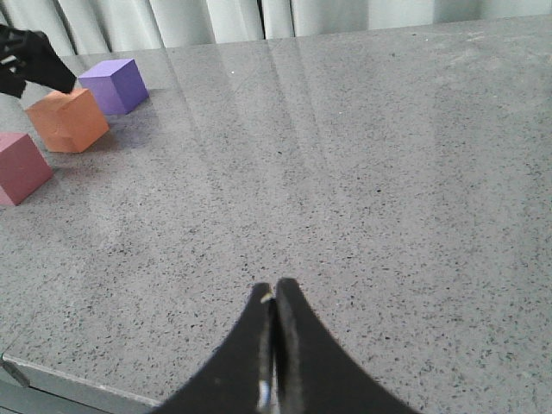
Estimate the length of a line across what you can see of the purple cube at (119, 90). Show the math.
True span ≈ 8.7 cm
Edges: (101, 62), (132, 109)
Apparent span = sqrt((132 - 101)^2 + (109 - 62)^2) = 56 px
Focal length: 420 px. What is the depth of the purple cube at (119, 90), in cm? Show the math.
Distance = focal length * true span / apparent span = 420 * 8.7 / 56 = 65.2 cm
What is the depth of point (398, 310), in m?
0.264
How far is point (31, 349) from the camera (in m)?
0.308
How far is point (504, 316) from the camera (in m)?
0.245
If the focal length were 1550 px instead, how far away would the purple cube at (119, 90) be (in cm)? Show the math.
Distance = focal length * true span / apparent span = 1550 * 8.7 / 56 = 240.8 cm
